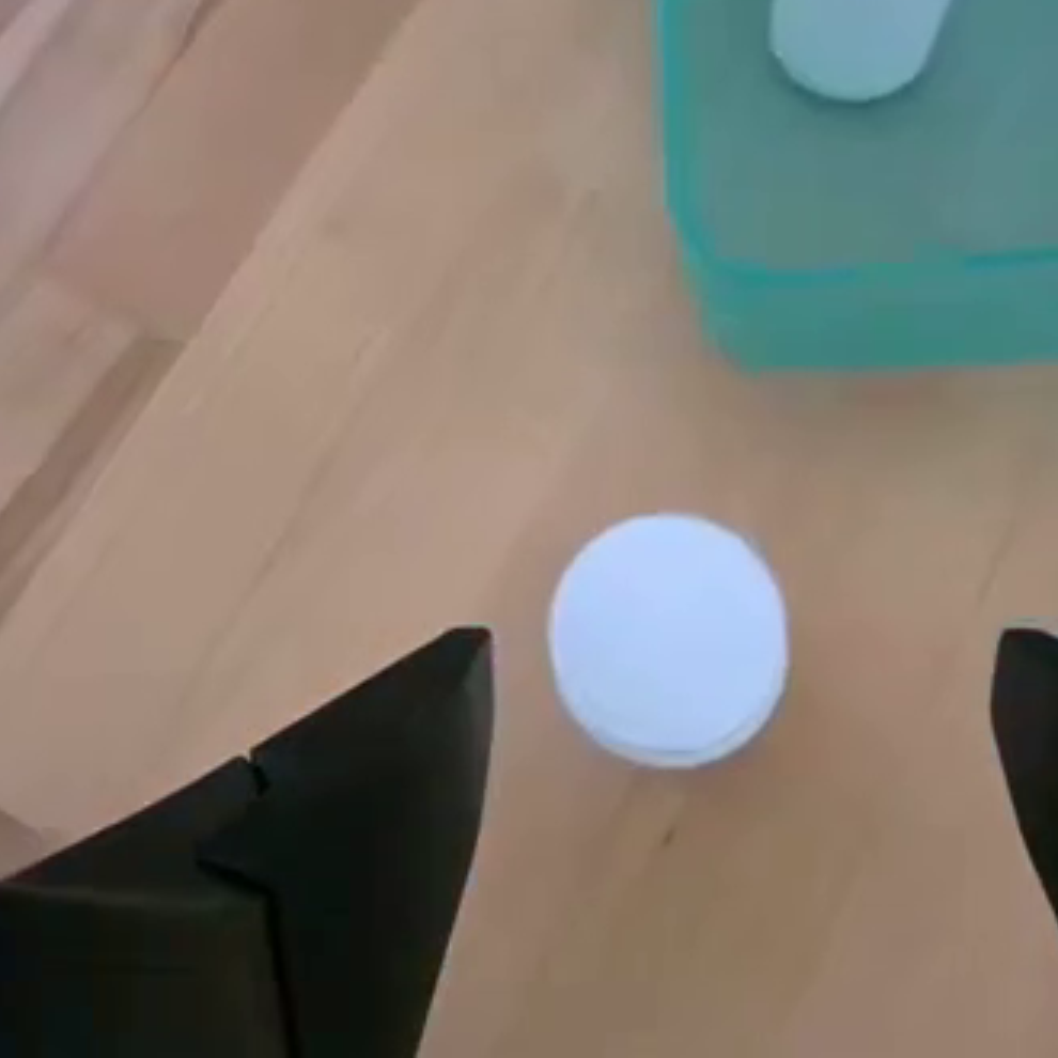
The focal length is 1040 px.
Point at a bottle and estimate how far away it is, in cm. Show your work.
Position in the image: (671, 639)
Edges: (668, 514), (668, 767)
Size in pixels = 767 - 514 = 253 px
Actual size: about 3.5 cm
Depth = focal length * actual size / size in pixels = 1040 * 3.5 / 253 = 14.4 cm
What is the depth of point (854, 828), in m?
0.206
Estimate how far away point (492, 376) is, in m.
0.232
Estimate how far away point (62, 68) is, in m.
0.254
